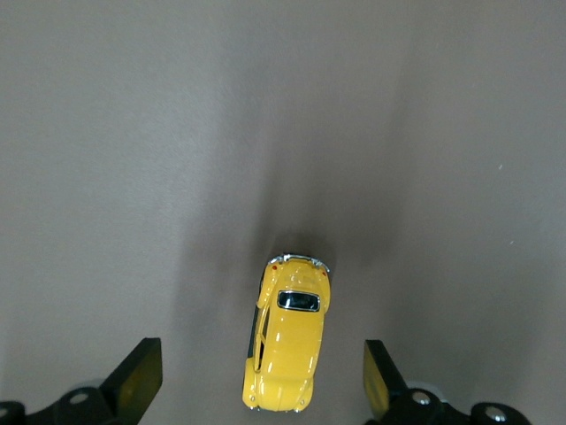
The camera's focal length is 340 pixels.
In this image, the depth of the yellow beetle car @ [287, 345] is roughly 20 centimetres.
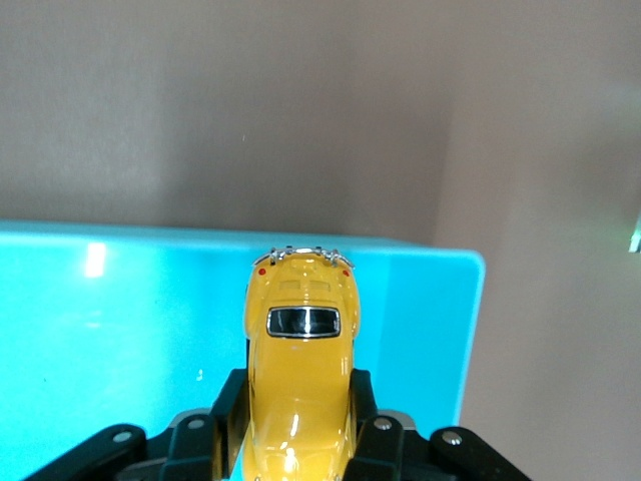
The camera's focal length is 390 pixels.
In this image, the depth of the spot at [161, 219] is roughly 27 centimetres.
